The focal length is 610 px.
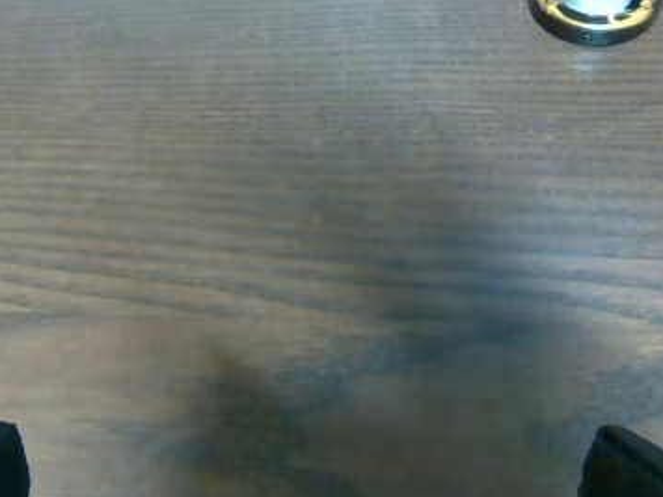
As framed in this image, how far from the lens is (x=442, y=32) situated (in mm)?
231

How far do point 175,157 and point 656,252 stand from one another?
16.1 cm

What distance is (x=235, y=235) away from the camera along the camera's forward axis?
0.20 metres

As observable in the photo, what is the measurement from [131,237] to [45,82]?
0.09 m

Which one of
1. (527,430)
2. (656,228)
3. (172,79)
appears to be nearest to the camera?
(527,430)

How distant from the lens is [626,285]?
182mm

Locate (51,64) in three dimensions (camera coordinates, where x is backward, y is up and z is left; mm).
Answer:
(-246, 77, 118)

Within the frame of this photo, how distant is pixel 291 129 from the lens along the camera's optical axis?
0.716 ft

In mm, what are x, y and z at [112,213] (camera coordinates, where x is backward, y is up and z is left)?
(-210, 13, 78)

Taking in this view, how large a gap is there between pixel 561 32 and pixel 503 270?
0.322 ft

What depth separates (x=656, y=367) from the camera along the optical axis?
0.17 m

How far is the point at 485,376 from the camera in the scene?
17.4 centimetres

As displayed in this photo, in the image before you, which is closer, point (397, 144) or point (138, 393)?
point (138, 393)

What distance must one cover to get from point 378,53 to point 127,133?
0.328ft

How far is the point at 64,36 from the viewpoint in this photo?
0.25 metres

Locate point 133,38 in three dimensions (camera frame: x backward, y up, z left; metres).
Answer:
(-0.247, 0.088, 0.083)

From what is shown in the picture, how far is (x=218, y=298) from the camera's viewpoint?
0.19 metres

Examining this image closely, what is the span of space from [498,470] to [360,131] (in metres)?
0.12

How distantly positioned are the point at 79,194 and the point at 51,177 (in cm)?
1.5

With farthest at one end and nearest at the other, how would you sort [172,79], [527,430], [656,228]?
[172,79] > [656,228] > [527,430]

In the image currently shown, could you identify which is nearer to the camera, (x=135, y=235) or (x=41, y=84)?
(x=135, y=235)

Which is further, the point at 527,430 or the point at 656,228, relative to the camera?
the point at 656,228

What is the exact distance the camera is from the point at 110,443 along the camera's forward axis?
17.5 cm
